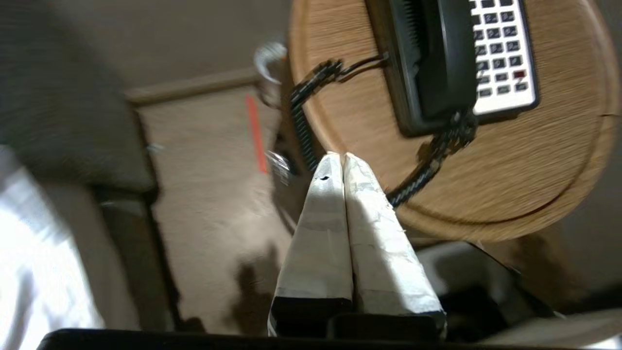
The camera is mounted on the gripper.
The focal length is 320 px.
the surface at (471, 202) distance from viewpoint - 33 cm
the surface at (507, 185) distance from viewpoint - 34 cm
the surface at (565, 144) distance from viewpoint - 37 cm
the surface at (323, 24) distance from viewpoint - 36 cm
the surface at (442, 219) distance from viewpoint - 32 cm
the surface at (77, 279) distance from viewpoint - 32 cm
the surface at (178, 164) camera range - 86 cm
